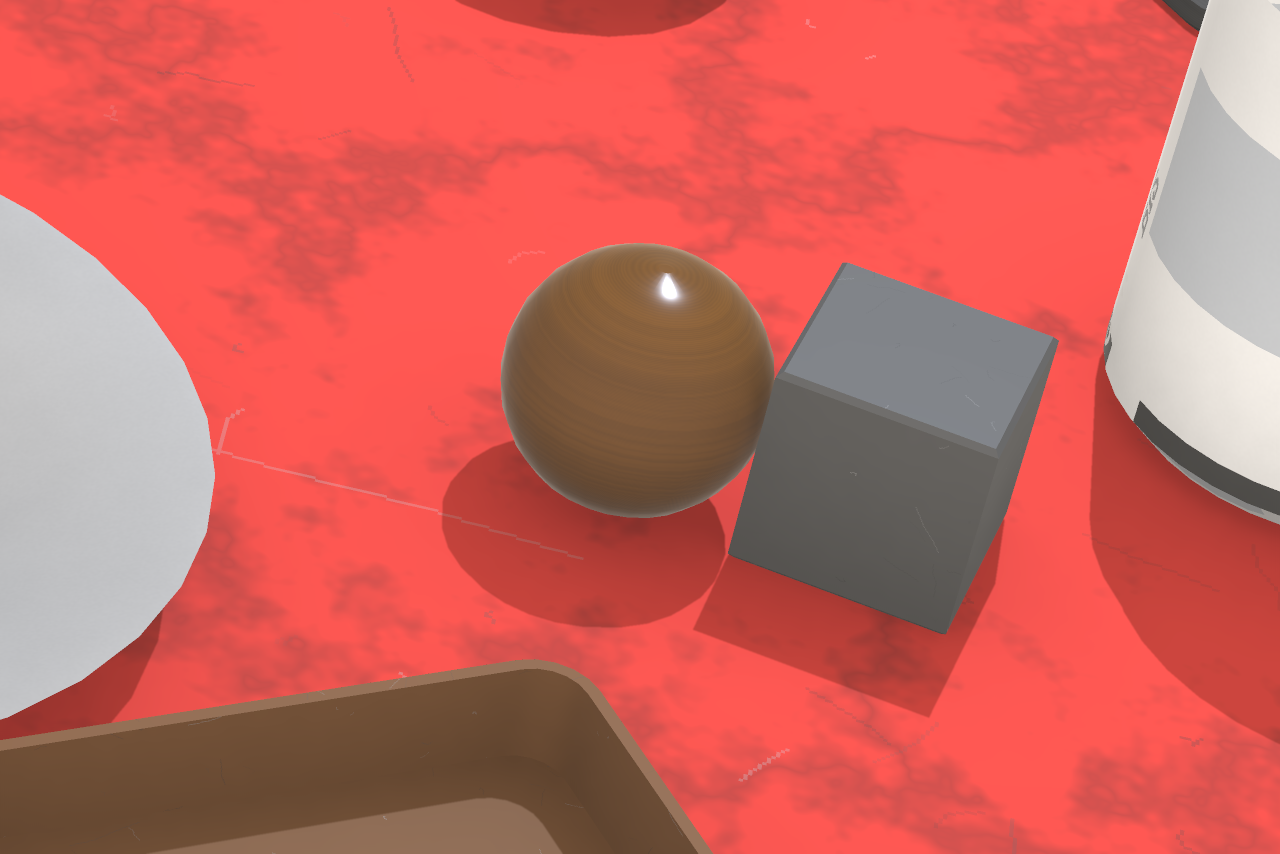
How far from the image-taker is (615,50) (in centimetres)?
120.1

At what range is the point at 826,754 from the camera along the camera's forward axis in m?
1.028

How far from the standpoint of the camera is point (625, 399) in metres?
1.039

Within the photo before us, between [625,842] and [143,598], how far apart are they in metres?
0.093

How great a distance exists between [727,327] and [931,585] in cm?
6.0

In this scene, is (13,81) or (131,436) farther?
(13,81)

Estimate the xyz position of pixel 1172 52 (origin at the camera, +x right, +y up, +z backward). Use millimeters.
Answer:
(114, 80, -1246)

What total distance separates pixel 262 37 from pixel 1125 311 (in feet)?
0.613

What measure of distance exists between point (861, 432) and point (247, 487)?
0.112 metres

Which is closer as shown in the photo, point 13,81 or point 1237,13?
point 1237,13

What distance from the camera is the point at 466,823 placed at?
98.8cm

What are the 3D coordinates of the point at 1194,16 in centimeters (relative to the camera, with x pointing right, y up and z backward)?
(11.9, 8.8, -125.3)

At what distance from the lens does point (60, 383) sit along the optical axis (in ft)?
3.443

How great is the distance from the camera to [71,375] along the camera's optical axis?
1.051 metres

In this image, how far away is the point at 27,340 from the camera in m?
1.058

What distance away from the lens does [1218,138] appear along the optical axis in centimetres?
108.3
